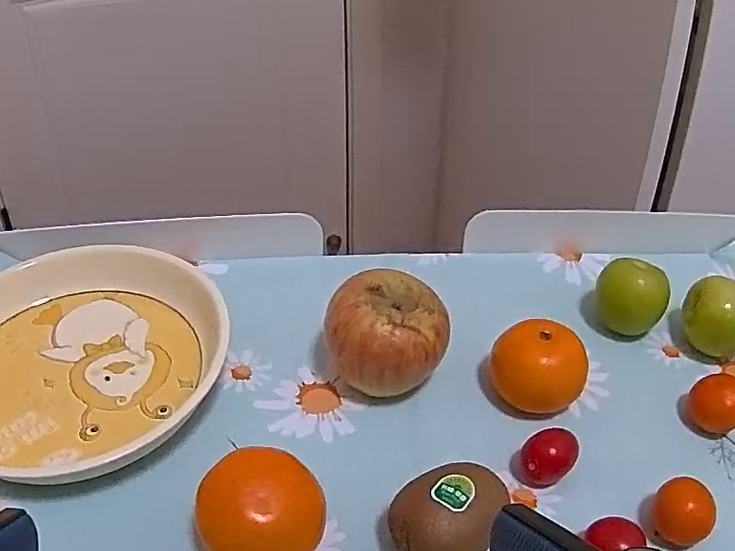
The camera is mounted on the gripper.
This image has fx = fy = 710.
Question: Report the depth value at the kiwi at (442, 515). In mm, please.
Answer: approx. 303 mm

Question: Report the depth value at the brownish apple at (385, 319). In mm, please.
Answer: approx. 369 mm

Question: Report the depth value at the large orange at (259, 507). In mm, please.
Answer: approx. 304 mm

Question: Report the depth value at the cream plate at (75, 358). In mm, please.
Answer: approx. 440 mm

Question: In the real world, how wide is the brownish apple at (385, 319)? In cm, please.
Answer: approx. 6.8 cm

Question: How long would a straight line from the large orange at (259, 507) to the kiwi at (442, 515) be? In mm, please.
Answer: approx. 82 mm

